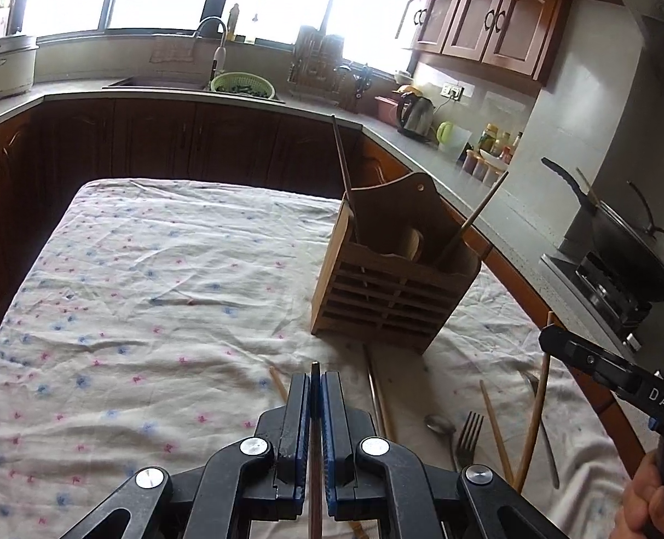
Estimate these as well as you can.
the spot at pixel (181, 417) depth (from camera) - 0.233 m
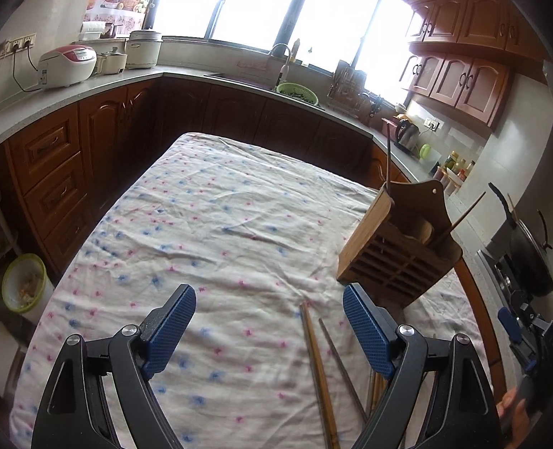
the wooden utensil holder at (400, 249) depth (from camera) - 0.251 m
